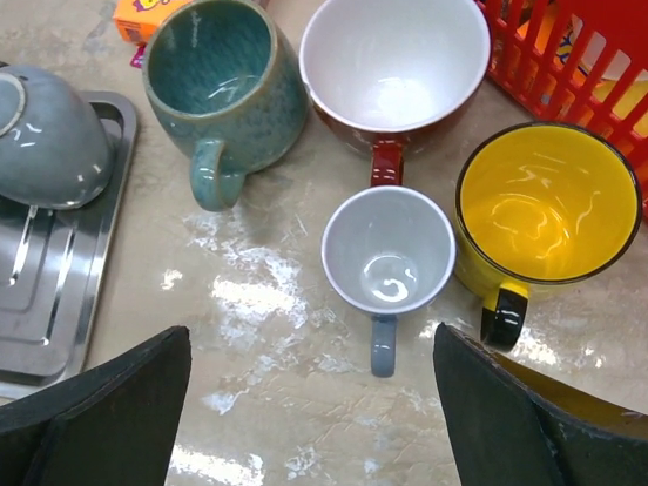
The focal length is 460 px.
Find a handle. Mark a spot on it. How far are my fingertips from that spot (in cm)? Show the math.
Where the fingertips would meet: pixel (310, 336), depth ≈ 14.9 cm
Handle: pixel (217, 190), depth ≈ 29.1 cm
Forward = object depth - fingertip depth = 29.1 - 14.9 = 14.2 cm
Right of the fingertips ≈ -6.0 cm
Down from the fingertips ≈ -7.5 cm
Distance = sqrt(forward^2 + right^2 + down^2) = sqrt(14.2^2 + (-6.0)^2 + (-7.5)^2) = 17.1 cm
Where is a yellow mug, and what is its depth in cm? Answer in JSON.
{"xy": [548, 197], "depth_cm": 28.8}
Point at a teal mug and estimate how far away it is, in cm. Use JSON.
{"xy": [225, 90], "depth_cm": 36.9}
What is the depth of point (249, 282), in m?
0.342
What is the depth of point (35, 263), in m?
0.378
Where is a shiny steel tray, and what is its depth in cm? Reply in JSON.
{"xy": [17, 268], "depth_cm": 38.0}
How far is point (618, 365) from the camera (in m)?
0.286
